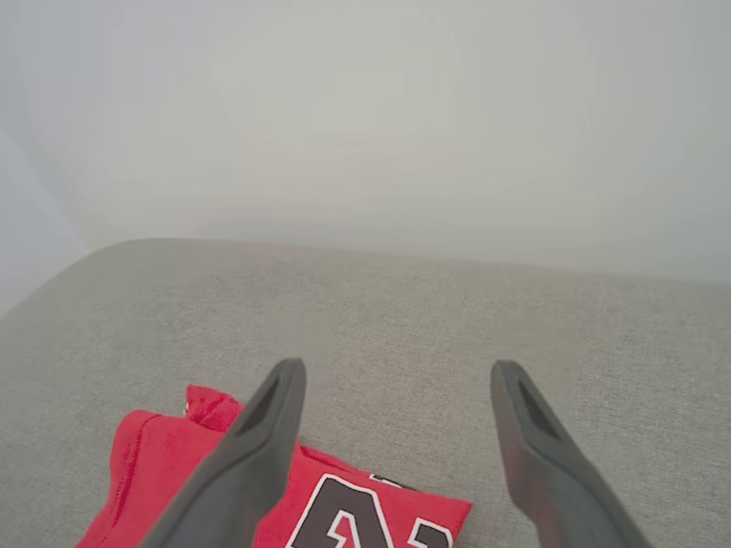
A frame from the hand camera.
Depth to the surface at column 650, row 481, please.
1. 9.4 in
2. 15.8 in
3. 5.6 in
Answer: 1.
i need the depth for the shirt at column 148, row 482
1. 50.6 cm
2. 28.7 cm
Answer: 2.
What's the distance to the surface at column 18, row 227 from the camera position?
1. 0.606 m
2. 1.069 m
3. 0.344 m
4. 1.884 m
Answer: 2.
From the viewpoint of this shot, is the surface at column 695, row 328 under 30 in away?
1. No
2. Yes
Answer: 2.
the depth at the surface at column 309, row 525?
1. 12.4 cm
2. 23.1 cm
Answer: 2.
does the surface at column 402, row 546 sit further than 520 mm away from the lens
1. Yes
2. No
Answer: 2.
